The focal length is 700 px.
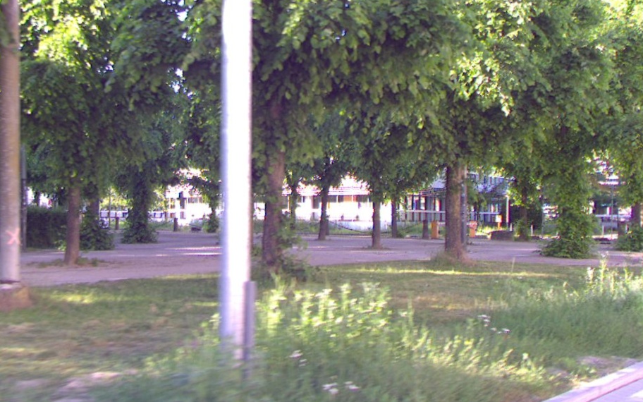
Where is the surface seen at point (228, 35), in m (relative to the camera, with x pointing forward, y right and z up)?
(4.10, -0.55, 0.94)

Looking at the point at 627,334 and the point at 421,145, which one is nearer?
the point at 627,334

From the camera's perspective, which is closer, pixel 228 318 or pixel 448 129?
pixel 228 318

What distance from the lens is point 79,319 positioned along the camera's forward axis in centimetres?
795

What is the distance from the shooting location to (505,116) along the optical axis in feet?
55.8

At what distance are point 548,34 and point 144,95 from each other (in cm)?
975

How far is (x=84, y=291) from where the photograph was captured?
1060 cm

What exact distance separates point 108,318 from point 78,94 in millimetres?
9081

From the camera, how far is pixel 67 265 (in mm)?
15968

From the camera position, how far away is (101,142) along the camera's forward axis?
17097 mm

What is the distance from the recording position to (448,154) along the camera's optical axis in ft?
55.7

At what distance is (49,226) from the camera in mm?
28632

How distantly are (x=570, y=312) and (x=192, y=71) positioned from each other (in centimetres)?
698

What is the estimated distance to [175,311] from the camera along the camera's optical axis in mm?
9014

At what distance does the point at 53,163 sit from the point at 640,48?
16929 millimetres

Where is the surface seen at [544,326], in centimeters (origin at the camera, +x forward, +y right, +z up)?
(738, 215, -120)

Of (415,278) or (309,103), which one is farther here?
(415,278)

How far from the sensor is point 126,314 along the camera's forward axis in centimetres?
840

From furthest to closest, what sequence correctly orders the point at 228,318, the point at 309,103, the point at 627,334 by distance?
the point at 309,103 → the point at 228,318 → the point at 627,334

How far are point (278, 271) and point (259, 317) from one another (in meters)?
3.73

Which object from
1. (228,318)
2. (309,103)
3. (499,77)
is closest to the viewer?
(228,318)

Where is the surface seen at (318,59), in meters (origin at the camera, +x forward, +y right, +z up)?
(11.20, -0.08, 2.14)

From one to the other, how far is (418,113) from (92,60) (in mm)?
7523
